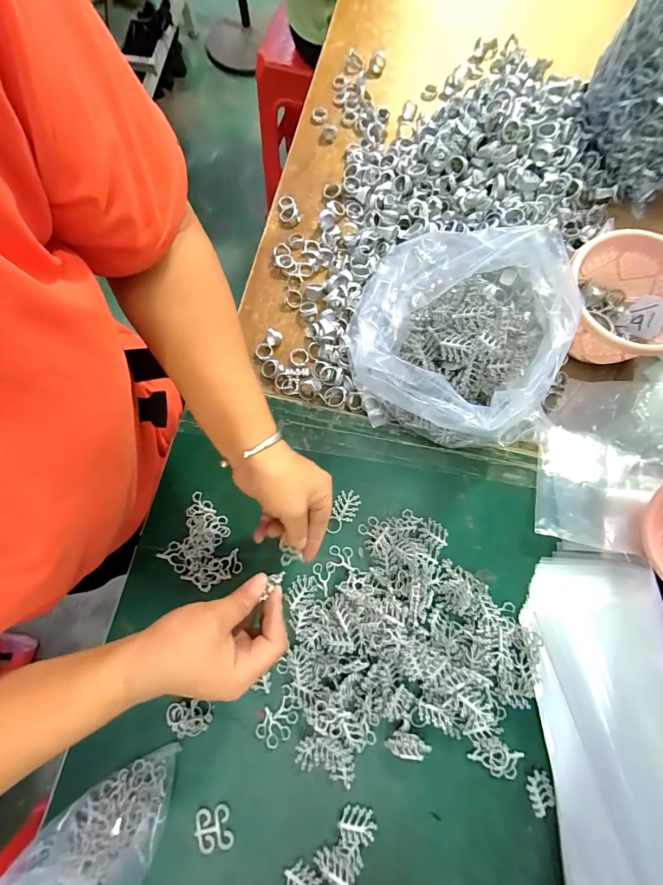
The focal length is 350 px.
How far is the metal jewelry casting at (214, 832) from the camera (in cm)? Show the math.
Edges: (207, 807), (207, 855)
Real size ~ 4.7 cm
Apparent size = 855 - 807 = 48 px
Depth = focal length * real size / apparent size = 350 * 4.7 / 48 = 34.3 cm
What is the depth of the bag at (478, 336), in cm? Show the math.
Edges: (347, 329), (576, 329)
Real size ~ 23.8 cm
Apparent size = 576 - 347 = 229 px
Depth = focal length * real size / apparent size = 350 * 23.8 / 229 = 36.4 cm
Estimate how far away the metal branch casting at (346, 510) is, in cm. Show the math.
Edges: (351, 490), (335, 534)
Real size ~ 5.4 cm
Apparent size = sqrt((351 - 335)**2 + (534 - 490)**2) = 47 px
Depth = focal length * real size / apparent size = 350 * 5.4 / 47 = 40.2 cm
